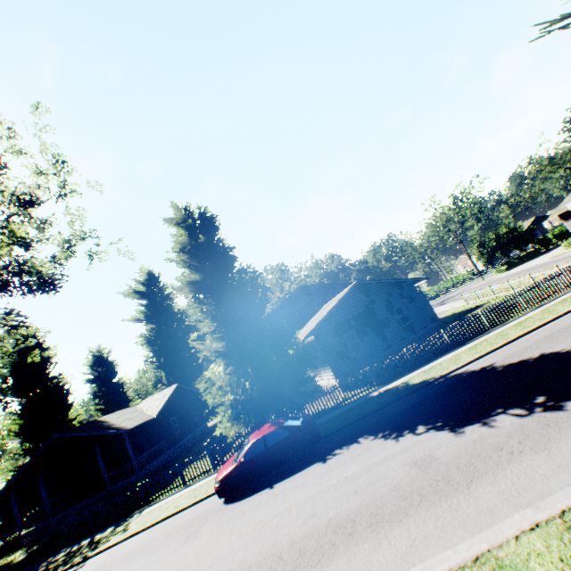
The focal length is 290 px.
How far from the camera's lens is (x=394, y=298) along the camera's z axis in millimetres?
23219

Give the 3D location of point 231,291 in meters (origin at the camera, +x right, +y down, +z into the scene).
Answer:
(-3.29, 0.35, 17.41)

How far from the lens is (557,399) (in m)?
7.35

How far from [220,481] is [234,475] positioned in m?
0.60

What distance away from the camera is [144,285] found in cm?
4172

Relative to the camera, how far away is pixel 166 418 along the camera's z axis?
94.7ft

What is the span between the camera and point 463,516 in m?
5.34

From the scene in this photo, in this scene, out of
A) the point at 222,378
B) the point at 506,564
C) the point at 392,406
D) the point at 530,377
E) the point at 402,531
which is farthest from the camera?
the point at 222,378

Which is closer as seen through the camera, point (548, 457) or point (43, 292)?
point (548, 457)

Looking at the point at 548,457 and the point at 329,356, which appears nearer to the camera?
the point at 548,457

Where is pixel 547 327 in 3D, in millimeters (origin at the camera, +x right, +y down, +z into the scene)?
(11651, 1886, 12703)

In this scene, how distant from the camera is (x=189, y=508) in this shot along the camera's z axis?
12.7 m

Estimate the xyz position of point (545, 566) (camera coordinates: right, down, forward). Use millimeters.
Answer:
(3459, 3743, 3797)

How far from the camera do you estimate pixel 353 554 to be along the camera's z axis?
573 cm

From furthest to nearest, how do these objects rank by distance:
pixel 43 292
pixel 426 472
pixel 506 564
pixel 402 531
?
pixel 43 292 → pixel 426 472 → pixel 402 531 → pixel 506 564

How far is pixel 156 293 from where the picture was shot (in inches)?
1630

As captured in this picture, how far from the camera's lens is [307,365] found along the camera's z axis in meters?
16.1

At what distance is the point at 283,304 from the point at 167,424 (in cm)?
1678

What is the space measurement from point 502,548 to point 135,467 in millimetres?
25489

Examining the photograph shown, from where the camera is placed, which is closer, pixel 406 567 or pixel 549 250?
pixel 406 567

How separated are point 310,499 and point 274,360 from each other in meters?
6.91

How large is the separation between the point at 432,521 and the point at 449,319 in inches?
1021

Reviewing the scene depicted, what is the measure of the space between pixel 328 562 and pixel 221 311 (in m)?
12.8
